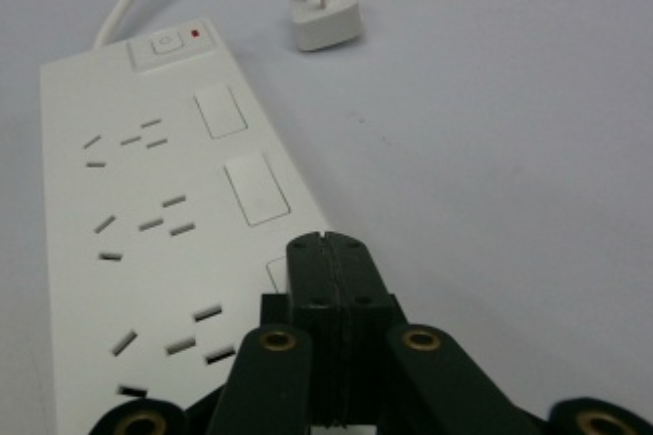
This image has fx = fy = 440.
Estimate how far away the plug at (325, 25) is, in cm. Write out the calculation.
Actual size ≈ 3.3 cm
Edge pixels: (295, 25), (361, 25)
Apparent size = 361 - 295 = 66 px
Distance from the camera = focal length · actual size / apparent size = 440 · 3.3 / 66 = 22.0 cm
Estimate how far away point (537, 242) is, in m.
0.147
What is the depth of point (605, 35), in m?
0.210
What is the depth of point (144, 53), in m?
0.195
